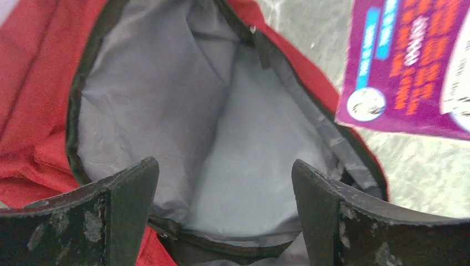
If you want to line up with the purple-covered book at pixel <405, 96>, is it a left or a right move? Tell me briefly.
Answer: Relative to the gripper, the purple-covered book at pixel <405, 96> is on the right.
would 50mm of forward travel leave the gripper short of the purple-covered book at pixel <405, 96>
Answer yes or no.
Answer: no
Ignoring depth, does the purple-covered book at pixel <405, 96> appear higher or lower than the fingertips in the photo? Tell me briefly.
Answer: In the photo, the purple-covered book at pixel <405, 96> appears higher than the fingertips.
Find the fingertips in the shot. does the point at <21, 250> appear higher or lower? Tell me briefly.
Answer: The point at <21, 250> is lower in the shot.
